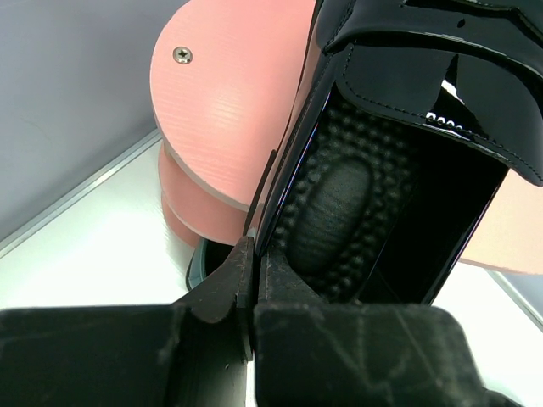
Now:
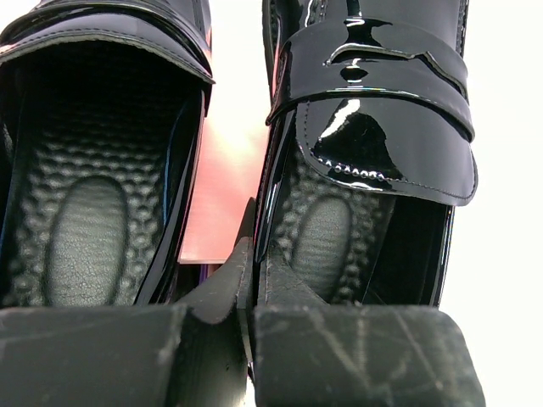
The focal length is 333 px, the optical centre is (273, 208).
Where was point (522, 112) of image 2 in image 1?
out of view
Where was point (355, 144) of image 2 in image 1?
moved
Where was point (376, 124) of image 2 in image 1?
moved
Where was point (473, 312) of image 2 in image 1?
out of view
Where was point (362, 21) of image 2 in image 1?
out of view
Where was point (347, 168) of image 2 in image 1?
moved
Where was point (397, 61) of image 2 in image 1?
moved
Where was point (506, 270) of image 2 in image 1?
out of view
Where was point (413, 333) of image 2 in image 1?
on the gripper
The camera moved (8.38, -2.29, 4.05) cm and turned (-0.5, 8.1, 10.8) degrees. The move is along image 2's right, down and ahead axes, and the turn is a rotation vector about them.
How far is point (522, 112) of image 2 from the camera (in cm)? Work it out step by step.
Same point in image 1: out of view, so can't triangulate
Depth: about 40.0 cm
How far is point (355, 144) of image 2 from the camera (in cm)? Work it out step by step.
Same point in image 1: it moved, so can't triangulate
Depth: about 9.8 cm
